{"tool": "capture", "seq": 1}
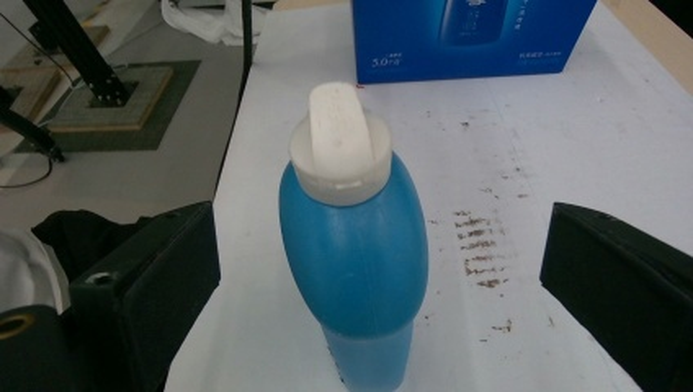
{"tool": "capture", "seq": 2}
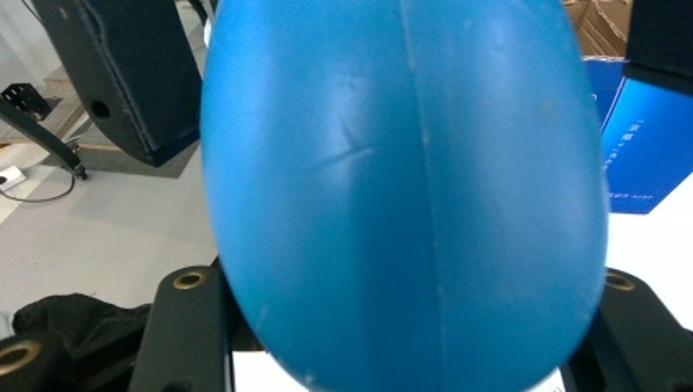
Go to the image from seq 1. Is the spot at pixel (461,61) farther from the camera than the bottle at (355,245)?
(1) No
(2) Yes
(2) Yes
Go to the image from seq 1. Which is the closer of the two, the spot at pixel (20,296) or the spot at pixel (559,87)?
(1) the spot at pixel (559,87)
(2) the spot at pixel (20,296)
(2) the spot at pixel (20,296)
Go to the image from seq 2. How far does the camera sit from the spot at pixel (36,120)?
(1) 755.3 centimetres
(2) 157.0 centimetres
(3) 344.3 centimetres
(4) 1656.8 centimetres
(2) 157.0 centimetres
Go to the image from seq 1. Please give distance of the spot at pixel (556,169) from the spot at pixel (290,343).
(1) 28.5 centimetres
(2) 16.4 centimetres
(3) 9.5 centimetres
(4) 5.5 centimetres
(1) 28.5 centimetres
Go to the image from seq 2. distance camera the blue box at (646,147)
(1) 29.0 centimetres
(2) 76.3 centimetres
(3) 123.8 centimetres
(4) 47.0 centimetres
(1) 29.0 centimetres
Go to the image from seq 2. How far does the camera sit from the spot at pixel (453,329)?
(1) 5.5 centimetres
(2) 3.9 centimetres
(1) 5.5 centimetres
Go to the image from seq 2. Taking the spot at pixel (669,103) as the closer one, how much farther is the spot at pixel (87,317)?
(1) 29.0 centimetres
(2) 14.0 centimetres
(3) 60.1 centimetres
(2) 14.0 centimetres
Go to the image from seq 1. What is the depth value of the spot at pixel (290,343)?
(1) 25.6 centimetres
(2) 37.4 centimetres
(1) 25.6 centimetres
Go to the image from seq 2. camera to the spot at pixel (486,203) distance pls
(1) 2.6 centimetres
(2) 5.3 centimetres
(2) 5.3 centimetres
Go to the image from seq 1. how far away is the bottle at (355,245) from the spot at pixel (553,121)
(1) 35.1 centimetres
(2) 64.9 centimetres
(1) 35.1 centimetres
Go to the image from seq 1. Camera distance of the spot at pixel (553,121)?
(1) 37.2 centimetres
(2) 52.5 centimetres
(1) 37.2 centimetres
